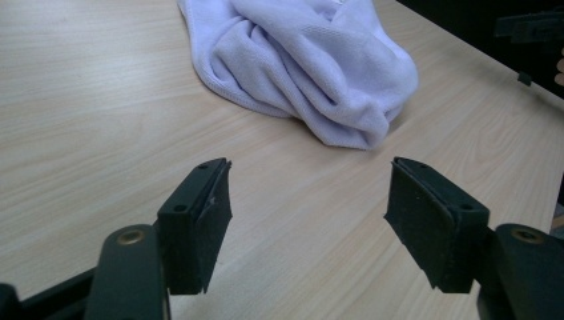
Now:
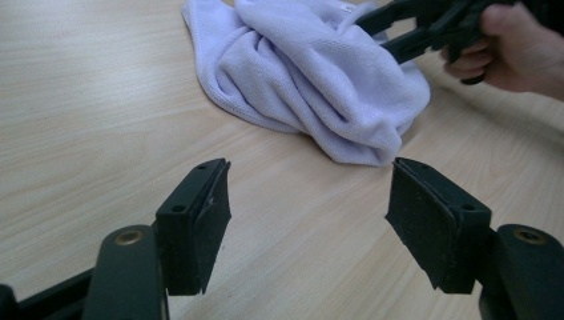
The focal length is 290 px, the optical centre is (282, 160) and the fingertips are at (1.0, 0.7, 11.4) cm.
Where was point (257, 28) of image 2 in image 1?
[250, 17]
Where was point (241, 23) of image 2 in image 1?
[235, 13]
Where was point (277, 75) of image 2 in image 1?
[269, 60]
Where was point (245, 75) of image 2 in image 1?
[238, 60]
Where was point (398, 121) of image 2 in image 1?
[386, 106]
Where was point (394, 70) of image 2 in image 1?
[382, 56]
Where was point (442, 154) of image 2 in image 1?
[430, 140]
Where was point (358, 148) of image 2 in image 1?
[347, 131]
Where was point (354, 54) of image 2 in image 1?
[343, 40]
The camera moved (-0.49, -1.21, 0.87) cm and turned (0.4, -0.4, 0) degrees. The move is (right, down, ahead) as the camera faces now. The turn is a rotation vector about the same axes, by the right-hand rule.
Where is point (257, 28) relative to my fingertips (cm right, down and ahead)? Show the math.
Same point in image 1: (250, 17)
Lens distortion: small
With the camera's turn undone = (250, 17) rotated by (-0.4, 0.4, 0) degrees = (252, 20)
Disparity in y = 20 - 28 = -8 px, too small to triangulate
Depth by eye ≈ 24.2 cm
Right of the camera = (x - centre x) · depth / focal length = (257 - 282) · 24.2 / 290 = -2.1 cm
Down from the camera = (y - centre y) · depth / focal length = (28 - 160) · 24.2 / 290 = -11.0 cm
From the fingertips = (right, down, depth) - fingertips = (-2.1, -11.0, 24.2) - (1.0, 0.7, 11.4) = (-3.1, -11.7, 12.8) cm
Is that point where the fingertips would close? no
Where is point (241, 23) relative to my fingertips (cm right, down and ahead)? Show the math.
Same point in image 1: (235, 13)
Lens distortion: small
With the camera's turn undone = (235, 13) rotated by (-0.4, 0.4, 0) degrees = (237, 16)
Disparity in y = 16 - 23 = -7 px, too small to triangulate
Depth by eye ≈ 29.9 cm
Right of the camera = (x - centre x) · depth / focal length = (241 - 282) · 29.9 / 290 = -4.2 cm
Down from the camera = (y - centre y) · depth / focal length = (23 - 160) · 29.9 / 290 = -14.1 cm
From the fingertips = (right, down, depth) - fingertips = (-4.2, -14.1, 29.9) - (1.0, 0.7, 11.4) = (-5.2, -14.8, 18.5) cm
Is that point where the fingertips would close? no
